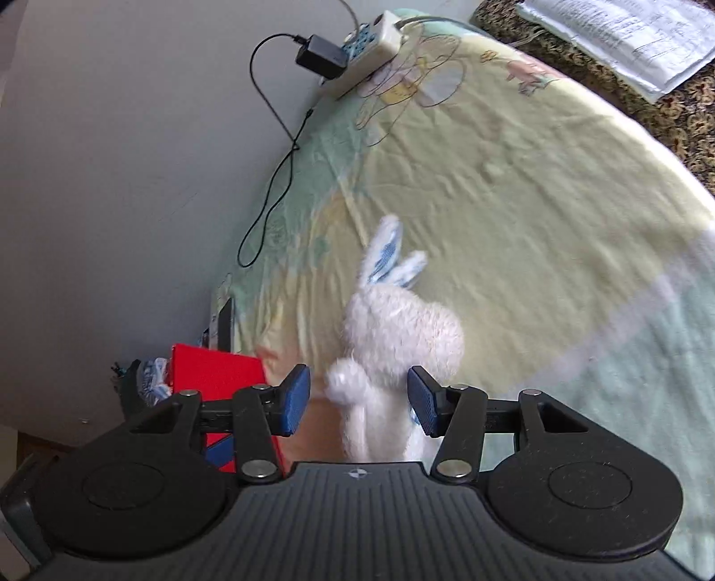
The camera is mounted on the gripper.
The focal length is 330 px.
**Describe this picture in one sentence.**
A black gripper with blue-tipped fingers is held over a white plush toy with long ears, lying on a pale patterned cloth beside a plain wall.

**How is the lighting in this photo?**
The light is soft and fairly dim, with the wall on the left in shadow.

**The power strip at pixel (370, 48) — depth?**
35.1 cm

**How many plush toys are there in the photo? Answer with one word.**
One

